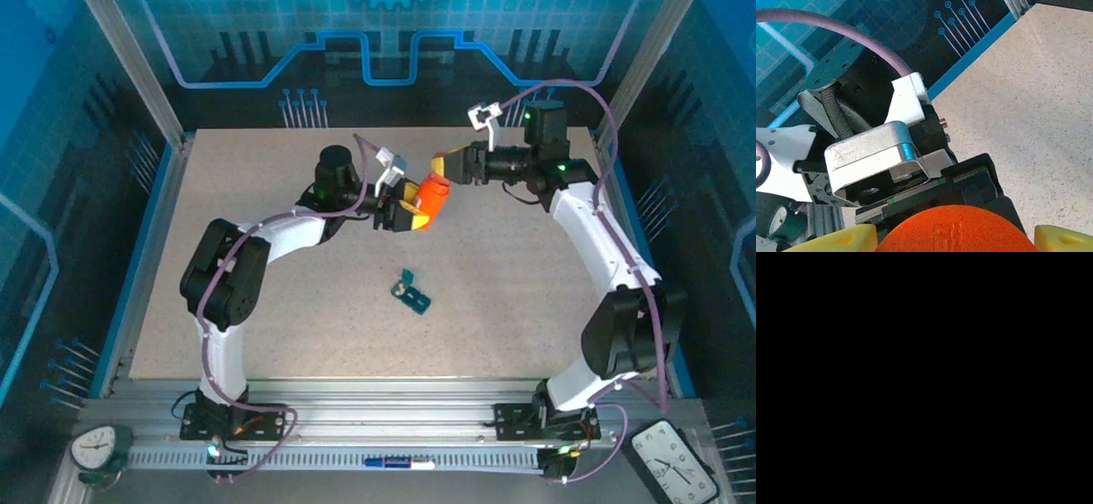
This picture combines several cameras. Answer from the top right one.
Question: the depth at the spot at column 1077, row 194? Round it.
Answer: approx. 40 centimetres

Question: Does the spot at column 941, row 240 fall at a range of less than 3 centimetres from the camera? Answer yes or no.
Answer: no

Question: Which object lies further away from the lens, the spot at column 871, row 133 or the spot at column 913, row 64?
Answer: the spot at column 913, row 64

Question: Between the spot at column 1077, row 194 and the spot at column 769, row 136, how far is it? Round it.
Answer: approx. 38 centimetres

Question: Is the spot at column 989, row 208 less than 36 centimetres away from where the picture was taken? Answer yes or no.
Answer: yes

